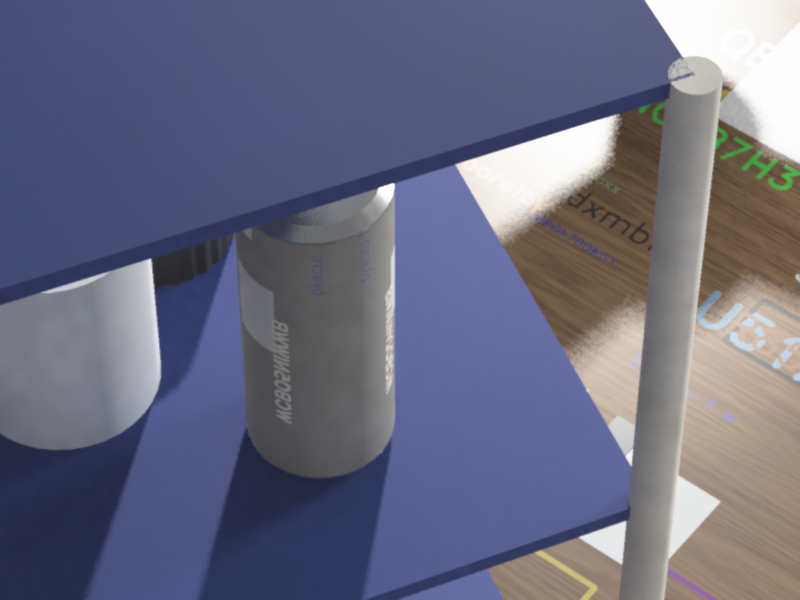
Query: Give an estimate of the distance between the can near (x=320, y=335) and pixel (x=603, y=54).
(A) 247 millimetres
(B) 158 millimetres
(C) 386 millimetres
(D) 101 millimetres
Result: (B) 158 millimetres
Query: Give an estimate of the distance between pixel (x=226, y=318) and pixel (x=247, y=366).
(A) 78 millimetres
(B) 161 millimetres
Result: (A) 78 millimetres
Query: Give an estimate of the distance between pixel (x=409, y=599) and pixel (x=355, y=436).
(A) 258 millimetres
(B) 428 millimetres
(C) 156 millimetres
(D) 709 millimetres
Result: (A) 258 millimetres
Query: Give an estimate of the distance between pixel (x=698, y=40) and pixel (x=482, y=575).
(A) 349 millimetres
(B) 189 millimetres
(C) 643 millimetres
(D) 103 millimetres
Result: (A) 349 millimetres
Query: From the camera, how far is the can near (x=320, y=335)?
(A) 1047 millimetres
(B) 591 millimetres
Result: (A) 1047 millimetres
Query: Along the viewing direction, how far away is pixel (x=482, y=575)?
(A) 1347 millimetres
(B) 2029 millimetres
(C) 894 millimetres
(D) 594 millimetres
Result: (A) 1347 millimetres
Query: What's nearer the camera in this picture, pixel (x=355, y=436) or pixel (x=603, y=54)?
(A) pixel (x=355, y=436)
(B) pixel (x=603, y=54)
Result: (B) pixel (x=603, y=54)
